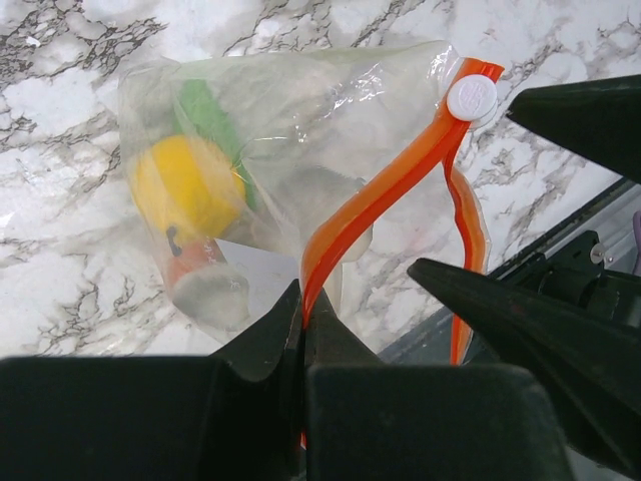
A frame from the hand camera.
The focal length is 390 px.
Q1. Depth to pixel (429, 349), please. Use centimeters. A rough figure will do. Write numbers in words.
A1. forty-eight centimetres

Q2. Depth to pixel (168, 296), please. Use centimeters. A rough figure will do. Write numbers in words.
A2. thirty-four centimetres

Q3. Depth to pixel (173, 349), please. Use centimeters. A rough figure will do. Write numbers in words.
A3. thirty-six centimetres

Q4. Depth to pixel (596, 433), please. Use centimeters. A rough figure will do. Write numbers in words.
A4. eleven centimetres

Q5. Depth to pixel (417, 110), please. Use centimeters. A rough figure will do. Write numbers in words.
A5. thirty-eight centimetres

Q6. Depth to pixel (267, 366), please. Use centimeters. A rough figure will do. Write numbers in words.
A6. seven centimetres

